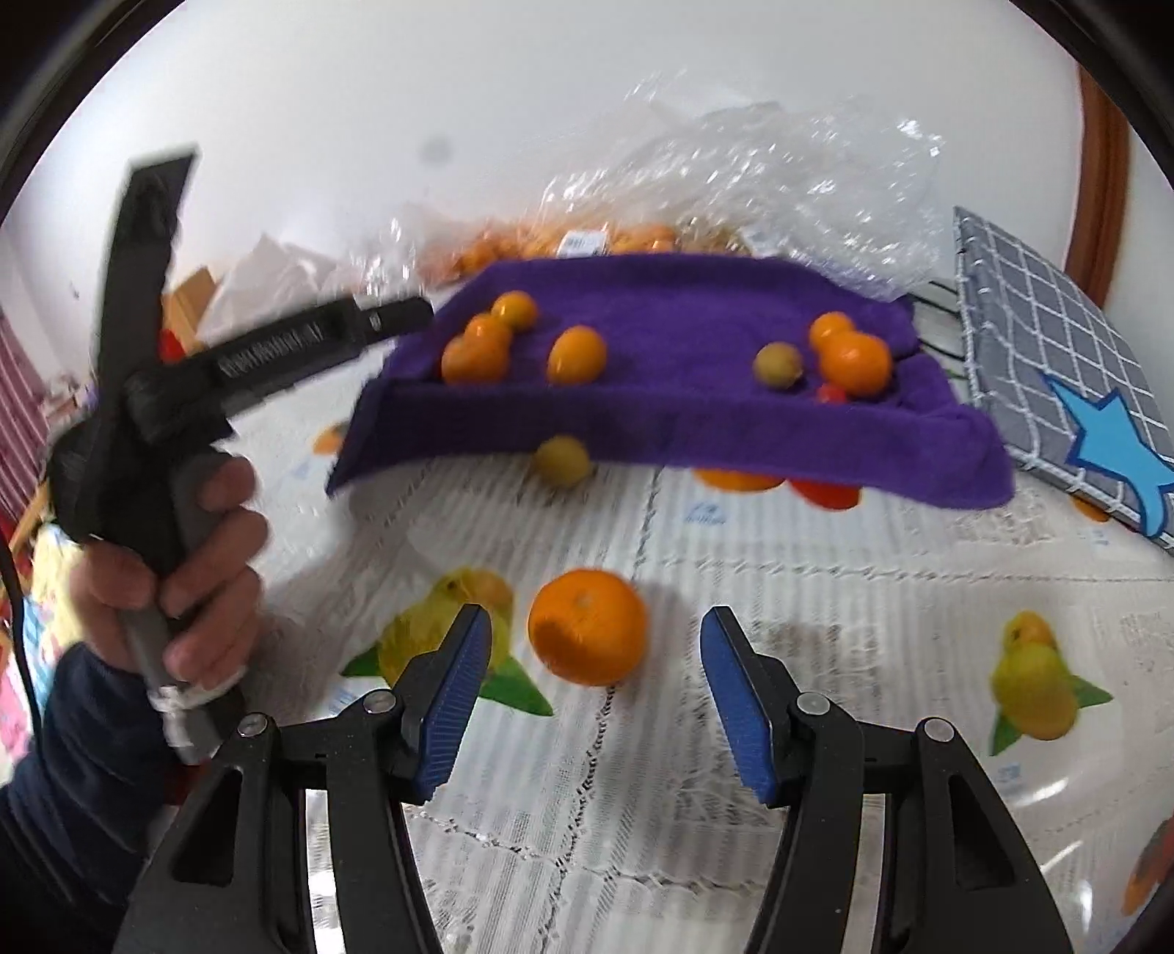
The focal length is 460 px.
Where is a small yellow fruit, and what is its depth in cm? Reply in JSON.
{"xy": [562, 461], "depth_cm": 20.7}
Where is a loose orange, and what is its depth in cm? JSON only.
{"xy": [588, 624], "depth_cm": 13.6}
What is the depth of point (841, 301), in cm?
28.2
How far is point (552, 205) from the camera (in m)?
0.421
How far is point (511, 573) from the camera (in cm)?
19.0
